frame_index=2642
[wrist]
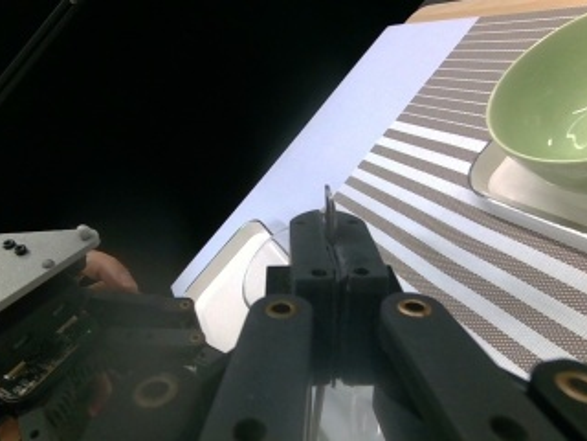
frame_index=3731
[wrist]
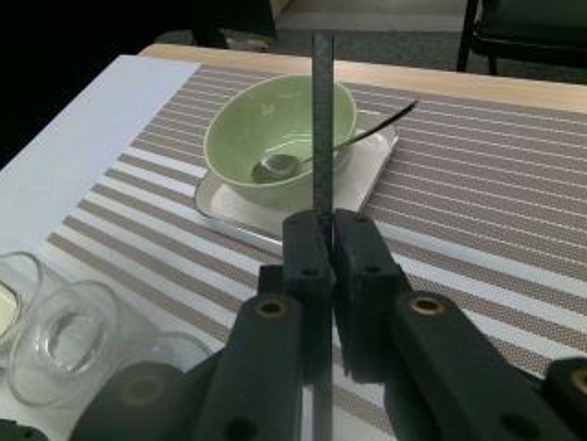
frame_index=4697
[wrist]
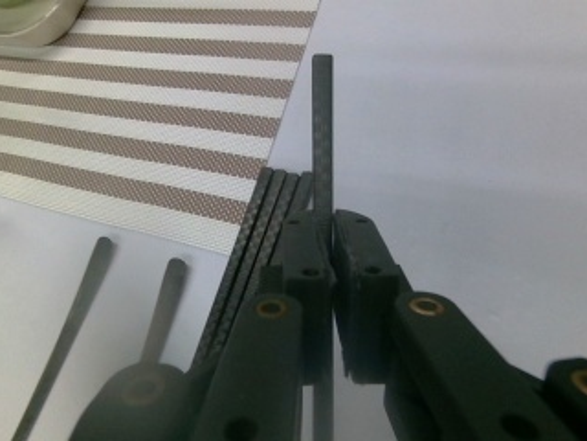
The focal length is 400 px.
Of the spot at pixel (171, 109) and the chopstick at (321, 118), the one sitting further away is the spot at pixel (171, 109).
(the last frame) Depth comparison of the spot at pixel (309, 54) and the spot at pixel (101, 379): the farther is the spot at pixel (309, 54).
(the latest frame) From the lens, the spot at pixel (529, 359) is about 13.9 centimetres away.
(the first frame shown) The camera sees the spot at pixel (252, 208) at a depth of 55.0 centimetres.
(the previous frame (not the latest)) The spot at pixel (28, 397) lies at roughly 21.0 centimetres from the camera.
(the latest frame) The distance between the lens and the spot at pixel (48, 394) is 17.6 centimetres.
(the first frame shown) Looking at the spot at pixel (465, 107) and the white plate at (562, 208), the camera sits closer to the white plate at (562, 208).
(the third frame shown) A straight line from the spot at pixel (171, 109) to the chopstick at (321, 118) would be 12.9 centimetres long.
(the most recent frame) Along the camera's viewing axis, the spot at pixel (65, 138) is 22.7 centimetres out.
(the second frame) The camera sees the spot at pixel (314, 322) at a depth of 8.1 centimetres.
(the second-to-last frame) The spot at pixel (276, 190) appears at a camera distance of 27.7 centimetres.
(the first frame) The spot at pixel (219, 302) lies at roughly 47.0 centimetres from the camera.
